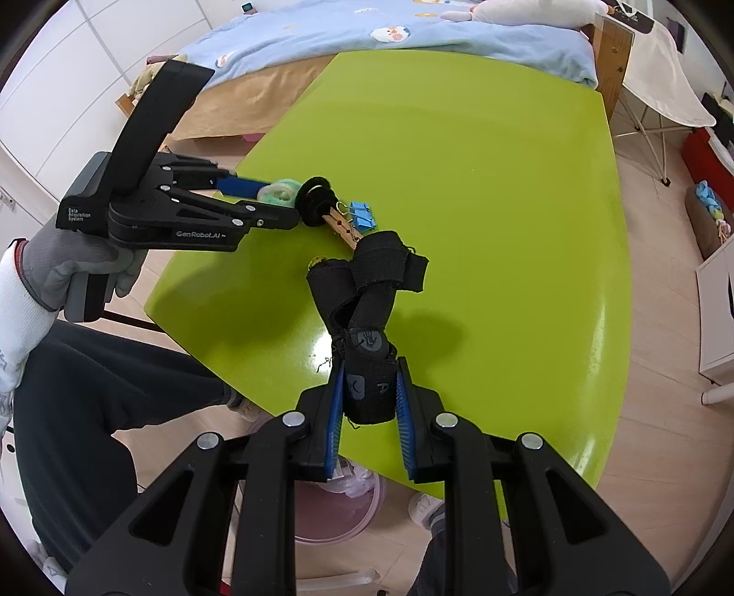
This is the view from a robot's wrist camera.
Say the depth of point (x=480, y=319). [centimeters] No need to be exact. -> 17
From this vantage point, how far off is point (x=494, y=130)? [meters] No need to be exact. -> 0.24
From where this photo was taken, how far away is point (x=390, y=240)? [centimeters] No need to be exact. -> 12
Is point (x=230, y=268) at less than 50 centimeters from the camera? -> Yes
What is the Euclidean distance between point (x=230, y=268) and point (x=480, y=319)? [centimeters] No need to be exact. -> 21
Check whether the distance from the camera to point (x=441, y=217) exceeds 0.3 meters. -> No
